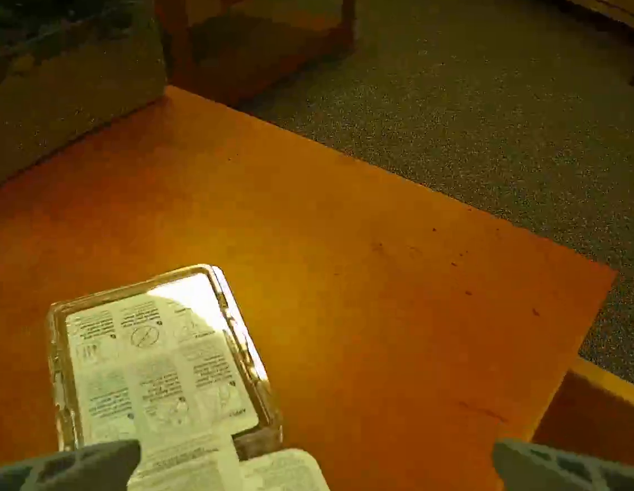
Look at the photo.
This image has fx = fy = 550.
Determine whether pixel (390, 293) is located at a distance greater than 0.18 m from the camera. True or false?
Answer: true
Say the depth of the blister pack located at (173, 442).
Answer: 0.205 m
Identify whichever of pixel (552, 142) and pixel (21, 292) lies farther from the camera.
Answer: pixel (552, 142)
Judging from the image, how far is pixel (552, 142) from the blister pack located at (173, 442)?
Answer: 1.686 m
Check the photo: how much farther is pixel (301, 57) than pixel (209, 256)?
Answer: 1.587 m
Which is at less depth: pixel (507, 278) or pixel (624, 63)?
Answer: pixel (507, 278)
